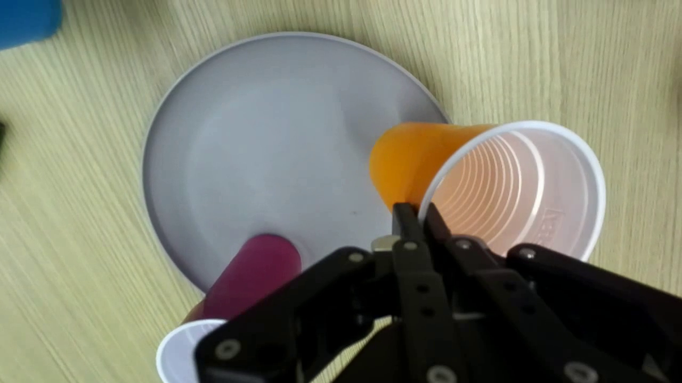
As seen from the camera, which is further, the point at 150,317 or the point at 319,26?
the point at 150,317

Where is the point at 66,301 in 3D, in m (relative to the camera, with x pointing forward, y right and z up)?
(0.396, -0.280, -0.112)

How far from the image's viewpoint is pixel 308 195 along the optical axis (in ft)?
1.080

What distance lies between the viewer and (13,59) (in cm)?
30.0

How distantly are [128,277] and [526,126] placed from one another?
1.244ft

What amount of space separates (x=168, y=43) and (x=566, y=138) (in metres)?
0.271

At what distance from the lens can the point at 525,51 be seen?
0.911 ft

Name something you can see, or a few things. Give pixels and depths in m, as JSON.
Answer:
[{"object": "grey plate", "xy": [256, 133], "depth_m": 0.310}, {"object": "magenta cup", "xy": [256, 273], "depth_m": 0.294}, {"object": "orange cup", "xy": [413, 153], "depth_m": 0.188}]

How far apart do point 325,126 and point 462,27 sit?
12.1cm

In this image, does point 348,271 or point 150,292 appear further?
point 150,292

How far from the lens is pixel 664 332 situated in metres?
0.090

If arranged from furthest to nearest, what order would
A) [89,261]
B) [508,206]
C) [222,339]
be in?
[89,261], [508,206], [222,339]

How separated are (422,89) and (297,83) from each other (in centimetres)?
9.3

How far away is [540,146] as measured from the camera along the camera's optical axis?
0.174 meters

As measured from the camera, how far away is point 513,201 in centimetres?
20.1

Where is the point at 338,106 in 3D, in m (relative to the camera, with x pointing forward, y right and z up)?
(0.297, -0.004, 0.065)

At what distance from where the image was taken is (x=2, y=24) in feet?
0.732

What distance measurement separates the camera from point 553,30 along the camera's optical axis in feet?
0.889
